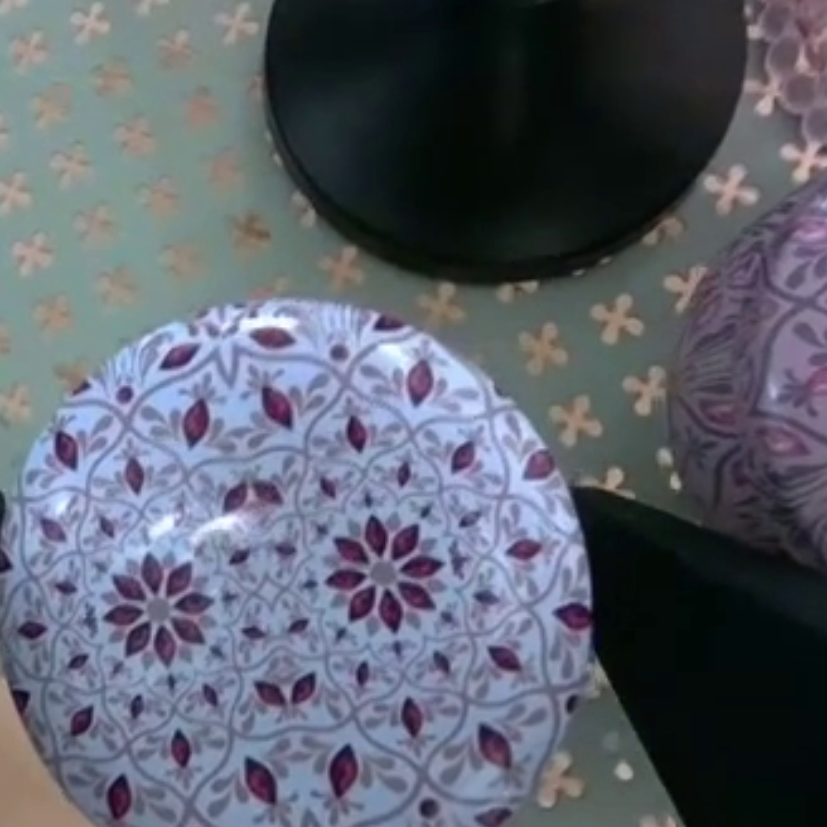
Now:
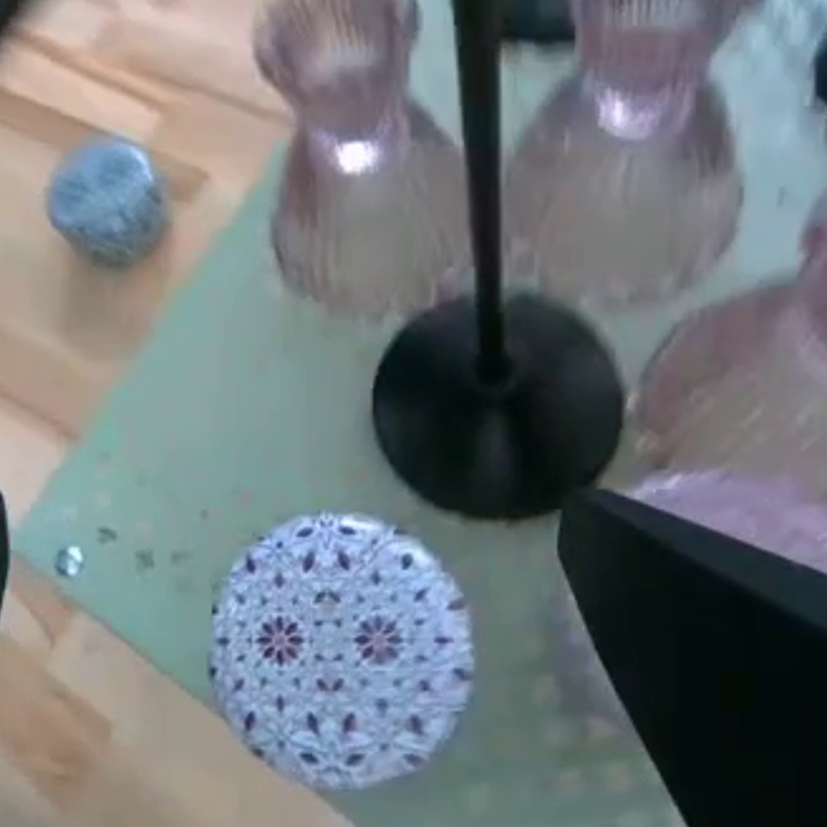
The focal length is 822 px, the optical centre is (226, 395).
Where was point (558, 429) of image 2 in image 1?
[643, 79]
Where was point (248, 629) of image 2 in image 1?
[82, 595]
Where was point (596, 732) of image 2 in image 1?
hidden
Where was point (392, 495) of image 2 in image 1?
[325, 266]
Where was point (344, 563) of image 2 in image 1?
[277, 412]
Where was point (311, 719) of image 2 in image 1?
[255, 774]
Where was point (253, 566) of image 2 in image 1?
[72, 450]
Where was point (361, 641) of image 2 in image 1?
[344, 582]
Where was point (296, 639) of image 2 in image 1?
[194, 600]
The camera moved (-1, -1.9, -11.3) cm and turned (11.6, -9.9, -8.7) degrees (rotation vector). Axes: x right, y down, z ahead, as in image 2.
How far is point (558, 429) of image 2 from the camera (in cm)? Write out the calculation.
In image 1: (643, 79)
Lens distortion: small
Without the rotation = (643, 79) rotated by (-11.6, 9.9, 8.7) degrees = (848, 314)
Disparity in x = 848 - 558 = 290 px
Pixels from centre = 848 - 226 = 622 px
Depth = (focal length · move right - pixels from centre · move ahead) / disparity = (822 · (-1) - 622 · (-11.3)) / 290 = (-822 - (-7028.6)) / 290 = 6206.6 / 290 = 21.4 cm
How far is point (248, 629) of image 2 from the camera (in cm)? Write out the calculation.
In image 1: (82, 595)
Lens distortion: small
Without the rotation = (82, 595) rotated by (-11.6, 9.9, 8.7) degrees = (177, 762)
Disparity in y = 762 - 629 = 133 px
Pixels from centre = 762 - 395 = 367 px
Depth = (focal length · move down - pixels from centre · move ahead) / disparity = (822 · (-1.9) - 367 · (-11.3)) / 133 = (-1561.8 - (-4147.1)) / 133 = 2585.3 / 133 = 19.4 cm
